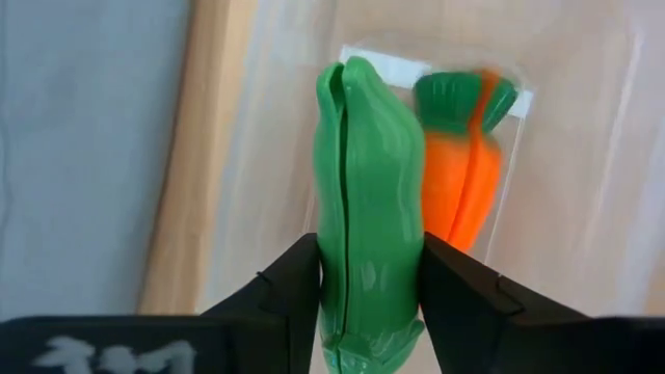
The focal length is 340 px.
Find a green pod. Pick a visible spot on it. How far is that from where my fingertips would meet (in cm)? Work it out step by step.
Where the fingertips would meet: pixel (367, 246), depth: about 10.9 cm
Green pod: pixel (368, 138), depth: about 8.7 cm
Ahead = object depth - fingertip depth = 8.7 - 10.9 = -2.2 cm
Right of the fingertips: about -0.2 cm
Down from the fingertips: about -3.2 cm
Distance = sqrt(ahead^2 + right^2 + down^2) = sqrt((-2.2)^2 + (-0.2)^2 + (-3.2)^2) = 3.9 cm
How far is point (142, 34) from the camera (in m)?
0.153
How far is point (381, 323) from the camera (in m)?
0.095
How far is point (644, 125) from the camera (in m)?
0.145
